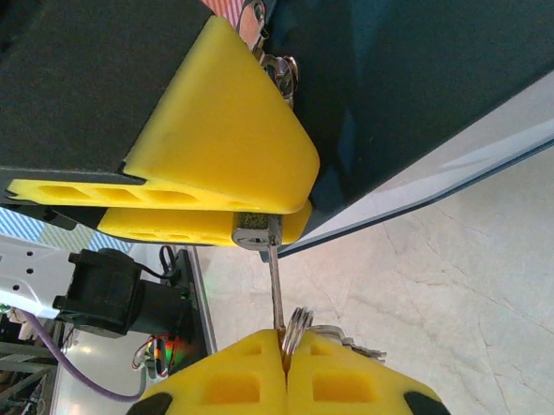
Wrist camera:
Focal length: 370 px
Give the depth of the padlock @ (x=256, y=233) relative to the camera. 9.2 cm
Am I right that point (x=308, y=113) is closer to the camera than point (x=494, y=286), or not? yes
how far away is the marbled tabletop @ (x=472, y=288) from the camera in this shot 21.4 cm
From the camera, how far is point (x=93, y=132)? 6.2 cm
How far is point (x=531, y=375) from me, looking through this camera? 17.7 cm
